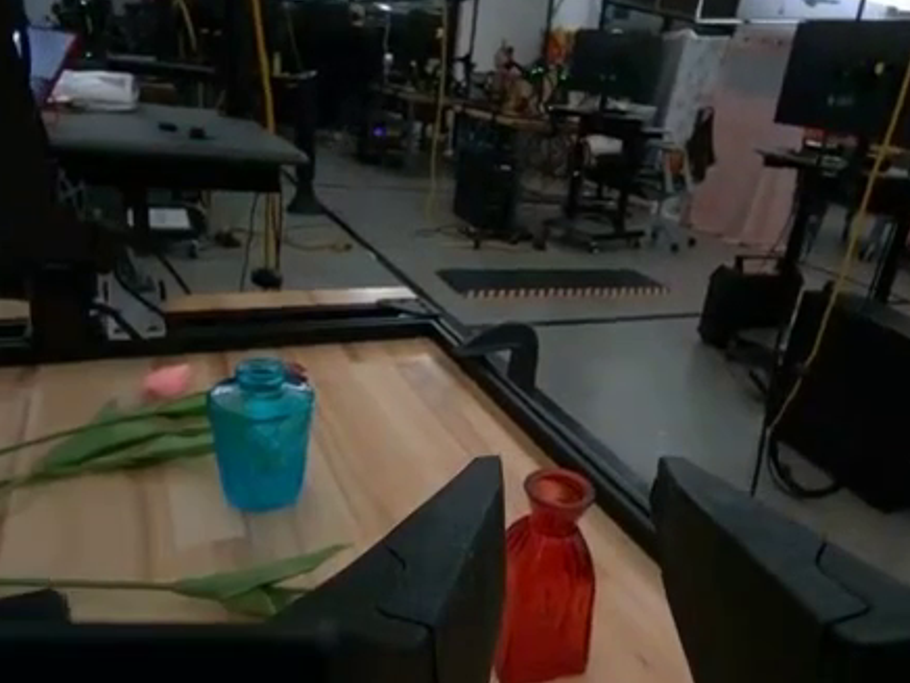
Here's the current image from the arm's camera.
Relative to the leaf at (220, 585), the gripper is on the right.
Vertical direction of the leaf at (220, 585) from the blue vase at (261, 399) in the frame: down
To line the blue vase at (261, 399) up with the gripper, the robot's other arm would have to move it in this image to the right.
